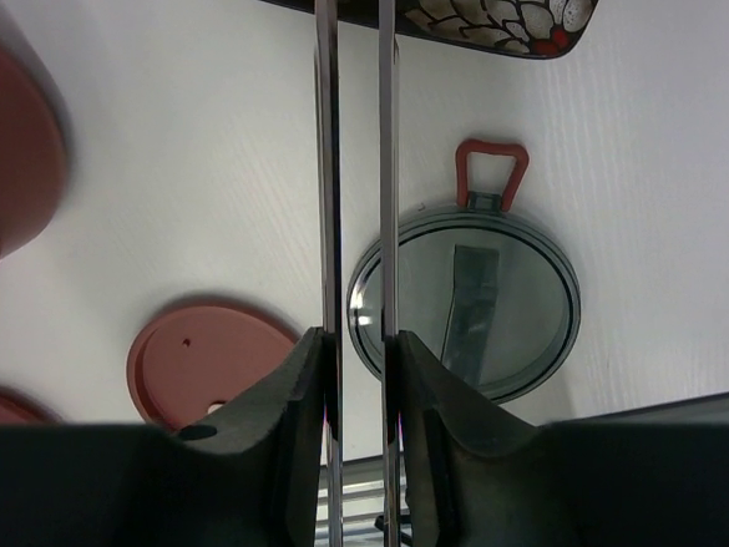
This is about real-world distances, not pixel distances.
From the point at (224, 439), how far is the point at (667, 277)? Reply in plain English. Just about 29.4 cm.
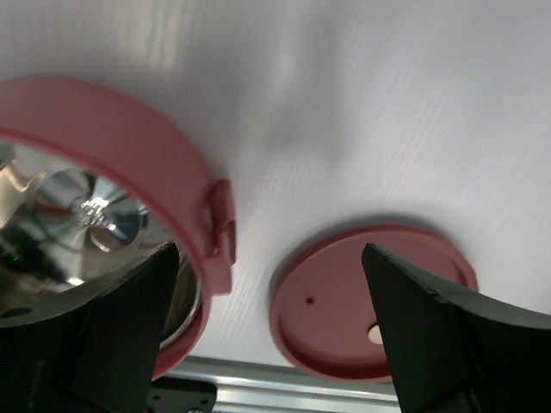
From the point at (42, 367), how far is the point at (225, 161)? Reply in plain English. Just about 13.0 cm.
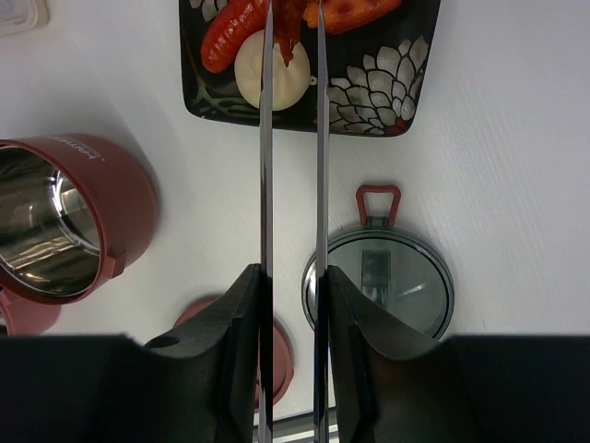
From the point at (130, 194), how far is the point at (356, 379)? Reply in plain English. Just about 30.9 cm.
